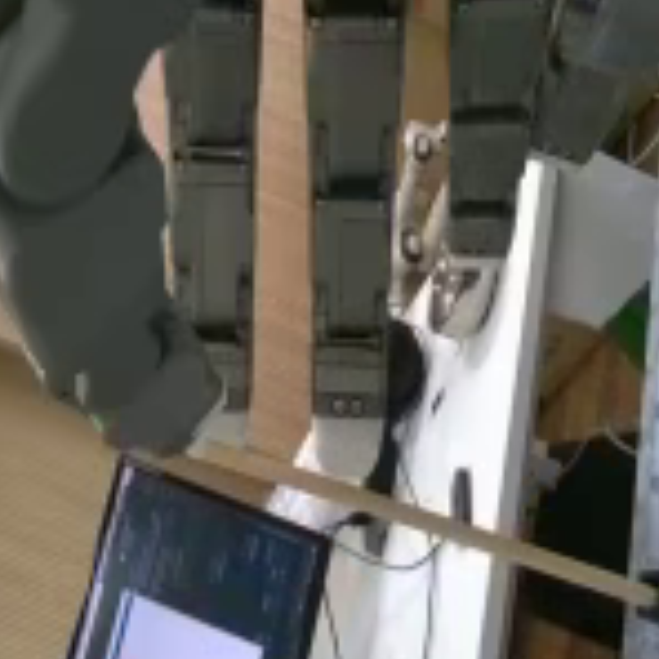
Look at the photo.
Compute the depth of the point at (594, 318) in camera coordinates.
Its depth is about 0.694m.
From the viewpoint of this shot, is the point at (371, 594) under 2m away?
yes
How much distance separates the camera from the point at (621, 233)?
0.698m.
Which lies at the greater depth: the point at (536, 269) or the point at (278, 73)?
The point at (278, 73) is further.
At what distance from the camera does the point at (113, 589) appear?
Estimated at 0.850m.
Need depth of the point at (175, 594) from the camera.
It's 0.848m away.
